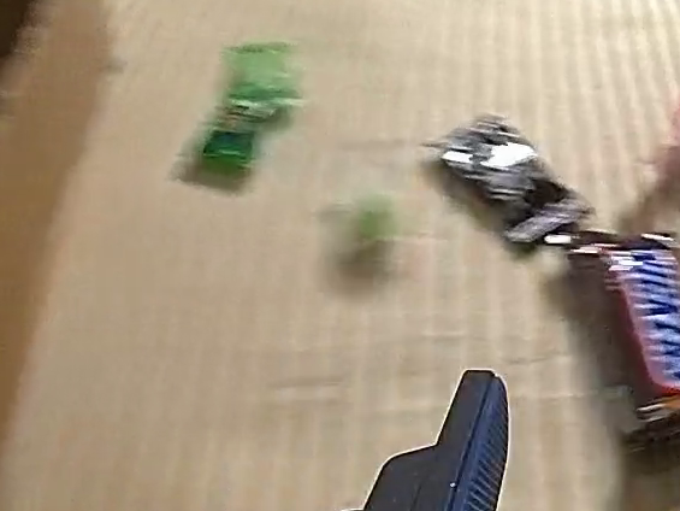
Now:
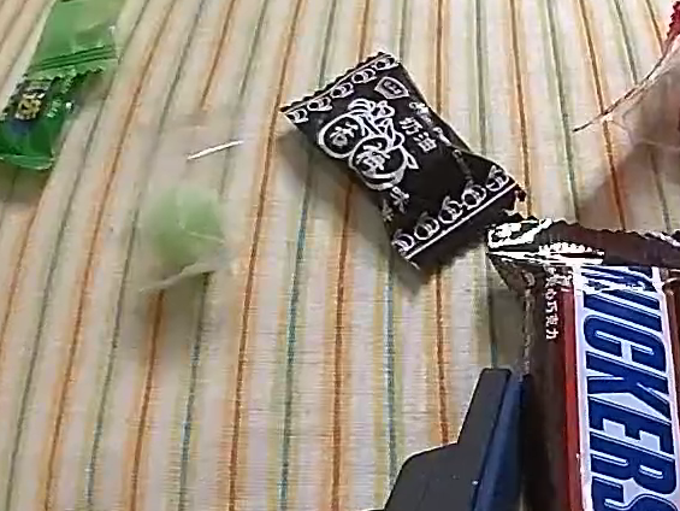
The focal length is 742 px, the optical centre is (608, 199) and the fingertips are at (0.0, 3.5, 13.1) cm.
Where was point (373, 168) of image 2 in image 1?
[492, 185]
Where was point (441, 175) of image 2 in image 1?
[537, 194]
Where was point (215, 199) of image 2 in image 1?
[386, 198]
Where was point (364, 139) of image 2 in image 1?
[485, 167]
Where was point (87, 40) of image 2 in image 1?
[275, 82]
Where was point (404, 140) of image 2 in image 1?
[514, 170]
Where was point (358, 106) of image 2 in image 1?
[480, 147]
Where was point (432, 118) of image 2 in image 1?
[533, 157]
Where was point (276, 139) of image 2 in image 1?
[425, 163]
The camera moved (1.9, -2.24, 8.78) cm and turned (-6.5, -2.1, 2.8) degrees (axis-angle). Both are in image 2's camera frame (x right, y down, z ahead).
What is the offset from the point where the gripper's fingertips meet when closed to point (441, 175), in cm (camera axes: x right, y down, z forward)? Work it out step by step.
Same point in image 1: (537, 194)
Lens distortion: small
Corrected for the turn = (537, 194) rotated by (6.5, 2.1, -2.8) degrees = (562, 112)
Disparity in x = 562 - 441 = 121 px
Pixels from centre = 562 - 608 = -46 px
Depth = (focal length · move right - pixels from centre · move ahead) / disparity = (742 · 1.9 - (-46) · 8.78) / 121 = (1409.8 - (-403.88)) / 121 = 1813.68 / 121 = 15.0 cm
Right of the camera = (x - centre x) · depth / focal length = (441 - 608) · 15.0 / 742 = -3.4 cm
Down from the camera = (y - centre y) · depth / focal length = (175 - 199) · 15.0 / 742 = -0.5 cm
Offset = (right, down, depth) - fingertips = (-3.4, -0.5, 15.0) - (0.0, 3.5, 13.1) = (-3.4, -4.0, 1.9) cm
If I closed now, would that point be between the fingertips? no
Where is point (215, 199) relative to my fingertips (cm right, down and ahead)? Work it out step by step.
Same point in image 1: (386, 198)
Lens distortion: too large to triangulate
Depth by eye ≈ 13.7 cm
Right of the camera ≈ -8.0 cm
Down from the camera ≈ 0.0 cm
Offset = (right, down, depth) - fingertips = (-8.0, 0.0, 13.7) - (0.0, 3.5, 13.1) = (-8.0, -3.5, 0.6) cm
If I closed now, would that point be between the fingertips? no
